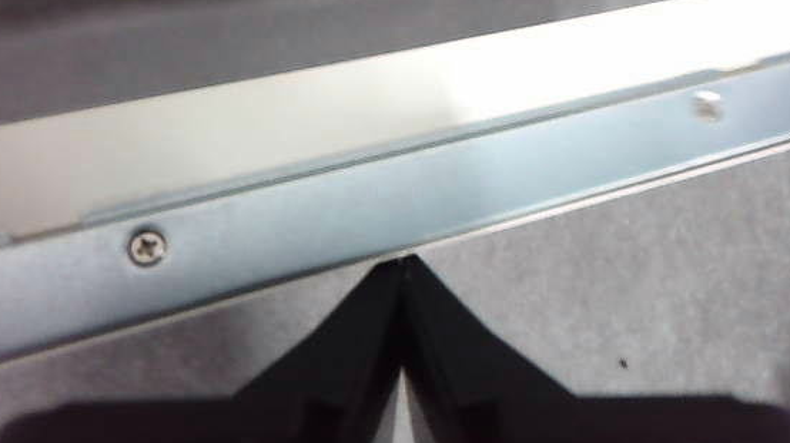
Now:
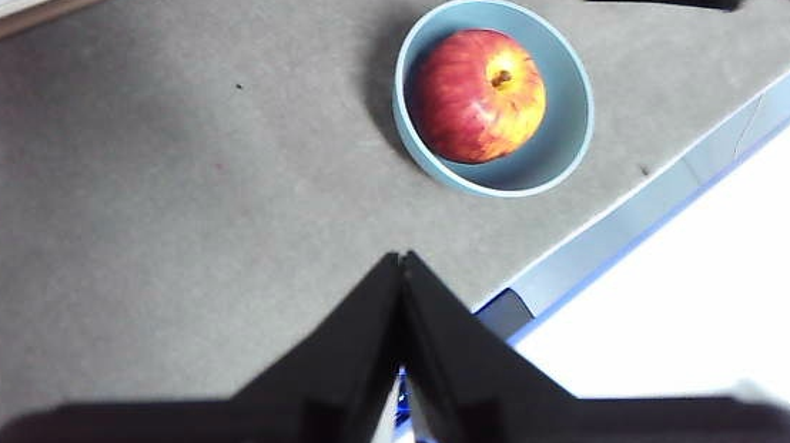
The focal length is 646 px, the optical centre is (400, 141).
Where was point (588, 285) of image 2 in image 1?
out of view
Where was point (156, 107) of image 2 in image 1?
hidden
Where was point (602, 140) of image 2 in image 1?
out of view
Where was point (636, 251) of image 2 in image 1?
out of view
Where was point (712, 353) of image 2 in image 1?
out of view
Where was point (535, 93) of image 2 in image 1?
out of view
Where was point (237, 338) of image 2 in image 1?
out of view
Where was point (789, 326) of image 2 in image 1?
out of view
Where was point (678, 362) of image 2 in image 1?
out of view
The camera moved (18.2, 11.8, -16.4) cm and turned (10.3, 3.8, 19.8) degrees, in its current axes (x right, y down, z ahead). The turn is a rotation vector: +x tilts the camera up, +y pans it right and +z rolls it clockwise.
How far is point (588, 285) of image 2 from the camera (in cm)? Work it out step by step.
In image 1: out of view, so can't triangulate
Estimated depth ≈ 40.2 cm
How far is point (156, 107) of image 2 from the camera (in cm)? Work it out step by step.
In image 1: hidden, so can't triangulate
Estimated depth ≈ 35.7 cm
